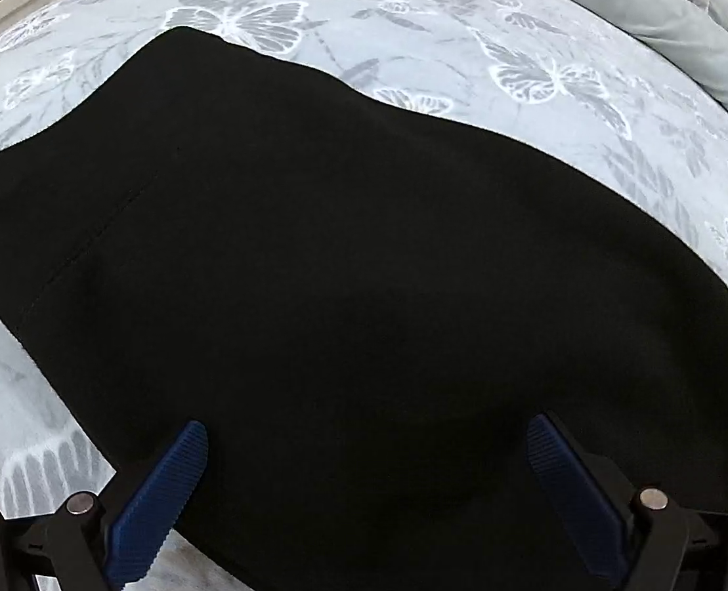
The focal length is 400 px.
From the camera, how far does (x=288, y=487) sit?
0.109 meters

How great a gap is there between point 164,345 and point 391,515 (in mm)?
91

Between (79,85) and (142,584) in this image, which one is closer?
(142,584)

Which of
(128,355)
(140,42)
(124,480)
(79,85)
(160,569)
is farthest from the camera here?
(140,42)

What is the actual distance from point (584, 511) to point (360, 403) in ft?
0.241

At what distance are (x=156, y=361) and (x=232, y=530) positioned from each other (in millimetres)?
59

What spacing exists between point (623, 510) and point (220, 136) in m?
0.191

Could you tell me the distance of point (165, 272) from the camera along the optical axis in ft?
0.435

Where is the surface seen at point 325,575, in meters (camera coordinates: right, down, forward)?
(-0.011, 0.082, 0.098)

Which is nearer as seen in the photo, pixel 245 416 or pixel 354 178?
pixel 245 416

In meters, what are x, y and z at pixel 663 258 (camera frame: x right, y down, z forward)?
(0.137, -0.018, 0.148)

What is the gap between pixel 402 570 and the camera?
3.98 inches

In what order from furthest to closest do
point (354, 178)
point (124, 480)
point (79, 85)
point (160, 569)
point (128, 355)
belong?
point (79, 85), point (354, 178), point (128, 355), point (160, 569), point (124, 480)

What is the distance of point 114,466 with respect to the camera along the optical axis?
0.103 metres

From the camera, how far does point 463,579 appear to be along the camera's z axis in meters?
0.101

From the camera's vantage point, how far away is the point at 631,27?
494 mm

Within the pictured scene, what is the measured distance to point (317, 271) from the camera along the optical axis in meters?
0.138

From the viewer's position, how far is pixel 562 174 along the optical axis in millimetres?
162

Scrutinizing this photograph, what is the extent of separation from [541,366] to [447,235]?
60mm

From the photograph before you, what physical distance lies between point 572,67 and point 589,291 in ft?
0.982

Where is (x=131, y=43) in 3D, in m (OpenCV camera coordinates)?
(-0.176, -0.192, 0.225)

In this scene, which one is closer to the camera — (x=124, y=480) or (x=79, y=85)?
(x=124, y=480)

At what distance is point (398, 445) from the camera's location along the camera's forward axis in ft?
0.388
